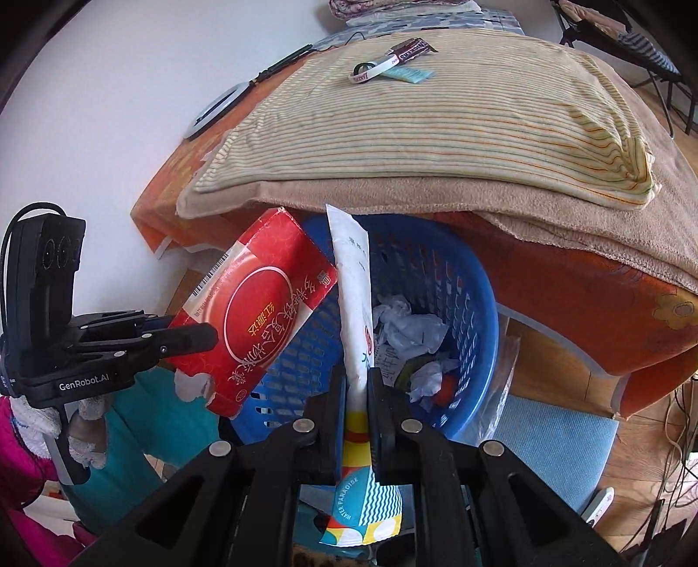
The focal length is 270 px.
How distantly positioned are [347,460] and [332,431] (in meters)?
0.03

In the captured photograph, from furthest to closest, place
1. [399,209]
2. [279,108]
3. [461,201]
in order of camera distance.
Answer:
[279,108] → [399,209] → [461,201]

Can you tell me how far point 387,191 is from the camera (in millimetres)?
171

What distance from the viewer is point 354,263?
0.416 feet

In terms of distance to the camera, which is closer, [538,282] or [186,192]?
[538,282]

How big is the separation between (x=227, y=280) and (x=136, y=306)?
2.723 ft

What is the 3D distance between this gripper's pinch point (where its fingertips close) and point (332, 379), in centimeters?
2.8

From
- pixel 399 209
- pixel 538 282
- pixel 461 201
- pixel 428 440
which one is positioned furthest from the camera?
pixel 538 282

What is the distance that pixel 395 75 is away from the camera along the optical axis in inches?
9.10

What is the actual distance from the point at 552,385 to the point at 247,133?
1.934ft

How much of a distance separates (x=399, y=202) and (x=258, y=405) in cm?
22.3

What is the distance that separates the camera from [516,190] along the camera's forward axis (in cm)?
13.3

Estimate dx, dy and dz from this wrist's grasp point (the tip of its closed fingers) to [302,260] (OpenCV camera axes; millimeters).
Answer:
(-36, -68, 62)

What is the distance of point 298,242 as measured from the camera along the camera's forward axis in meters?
0.19

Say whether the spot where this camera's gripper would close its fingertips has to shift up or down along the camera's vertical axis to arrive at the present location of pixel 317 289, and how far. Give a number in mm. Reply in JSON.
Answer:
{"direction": "up", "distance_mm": 47}

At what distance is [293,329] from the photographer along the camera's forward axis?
0.20 metres

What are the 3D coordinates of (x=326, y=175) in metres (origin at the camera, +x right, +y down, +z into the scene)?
(-0.019, -0.101, 0.196)

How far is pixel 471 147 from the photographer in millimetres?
156

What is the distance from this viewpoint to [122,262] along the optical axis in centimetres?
60.5

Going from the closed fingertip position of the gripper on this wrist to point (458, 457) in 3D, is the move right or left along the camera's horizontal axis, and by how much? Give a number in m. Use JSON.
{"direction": "right", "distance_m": 0.031}

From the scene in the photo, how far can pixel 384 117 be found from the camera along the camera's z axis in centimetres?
20.6

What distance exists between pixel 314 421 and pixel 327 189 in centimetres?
17.0

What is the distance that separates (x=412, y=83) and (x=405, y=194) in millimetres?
190

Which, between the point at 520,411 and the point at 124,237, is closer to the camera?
the point at 520,411

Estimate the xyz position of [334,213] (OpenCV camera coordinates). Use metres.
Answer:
(-0.008, -0.046, 0.132)

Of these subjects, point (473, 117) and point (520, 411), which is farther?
point (520, 411)

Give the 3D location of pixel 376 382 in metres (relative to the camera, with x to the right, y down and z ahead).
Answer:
(0.010, 0.032, 0.103)
